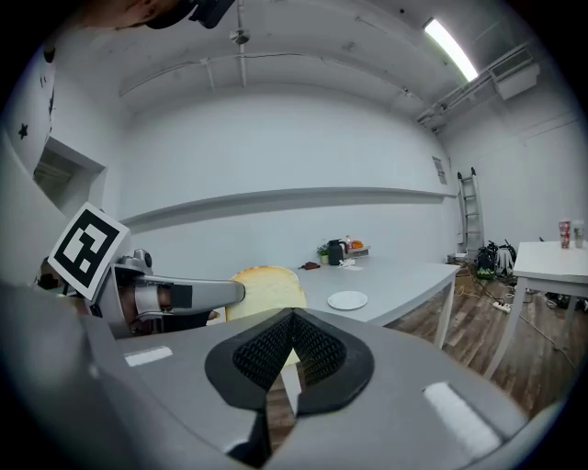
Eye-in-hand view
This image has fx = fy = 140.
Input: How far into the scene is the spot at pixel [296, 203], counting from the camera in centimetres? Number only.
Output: 134.2
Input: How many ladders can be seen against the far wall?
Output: There is one ladder.
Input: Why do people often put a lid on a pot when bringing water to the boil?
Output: The lid traps heat, so the water boils sooner and less energy is wasted.
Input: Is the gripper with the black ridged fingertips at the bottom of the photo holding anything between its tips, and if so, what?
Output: It appears to be touching or holding the lower part of a slice of bread.
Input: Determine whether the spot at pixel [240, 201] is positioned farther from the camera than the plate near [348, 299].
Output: Yes.
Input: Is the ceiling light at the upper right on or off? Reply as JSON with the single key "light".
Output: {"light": "on"}
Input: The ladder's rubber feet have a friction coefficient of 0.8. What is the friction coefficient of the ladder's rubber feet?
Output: The friction coefficient of the ladder's rubber feet is 0.8.
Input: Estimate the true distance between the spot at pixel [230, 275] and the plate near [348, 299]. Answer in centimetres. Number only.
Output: 106.2
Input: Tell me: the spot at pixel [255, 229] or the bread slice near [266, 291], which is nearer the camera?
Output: bread slice near [266, 291]
